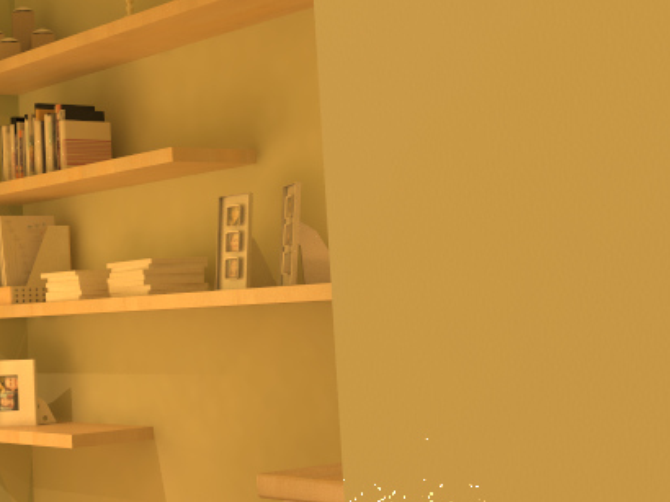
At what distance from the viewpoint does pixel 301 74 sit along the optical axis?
400cm

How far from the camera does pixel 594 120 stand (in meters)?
0.80

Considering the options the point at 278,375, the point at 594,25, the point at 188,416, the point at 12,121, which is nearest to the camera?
the point at 594,25

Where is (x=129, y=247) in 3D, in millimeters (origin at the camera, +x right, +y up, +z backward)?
(-656, 9, -4622)

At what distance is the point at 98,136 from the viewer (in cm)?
453

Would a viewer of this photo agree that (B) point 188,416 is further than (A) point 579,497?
Yes

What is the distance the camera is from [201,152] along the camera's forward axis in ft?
13.2

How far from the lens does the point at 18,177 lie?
15.4 ft

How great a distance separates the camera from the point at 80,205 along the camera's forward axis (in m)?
4.83

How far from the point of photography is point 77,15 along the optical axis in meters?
4.83

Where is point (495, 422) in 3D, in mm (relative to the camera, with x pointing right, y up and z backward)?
(91, -97, -856)

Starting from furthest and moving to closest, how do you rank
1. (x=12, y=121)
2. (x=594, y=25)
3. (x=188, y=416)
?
(x=12, y=121)
(x=188, y=416)
(x=594, y=25)

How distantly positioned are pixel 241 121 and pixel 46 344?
4.26 ft

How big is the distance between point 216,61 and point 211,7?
1.39 ft

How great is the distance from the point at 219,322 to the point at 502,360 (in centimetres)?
346

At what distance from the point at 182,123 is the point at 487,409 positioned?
3617 millimetres

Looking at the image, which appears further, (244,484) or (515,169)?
(244,484)

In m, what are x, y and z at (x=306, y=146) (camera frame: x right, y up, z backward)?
(-0.08, 0.29, -3.98)

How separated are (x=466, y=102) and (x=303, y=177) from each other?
124 inches

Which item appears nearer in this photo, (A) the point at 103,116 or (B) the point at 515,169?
(B) the point at 515,169

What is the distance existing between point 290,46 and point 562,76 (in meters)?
3.26

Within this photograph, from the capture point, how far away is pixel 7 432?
15.2 ft

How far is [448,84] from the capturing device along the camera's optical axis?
0.88 metres
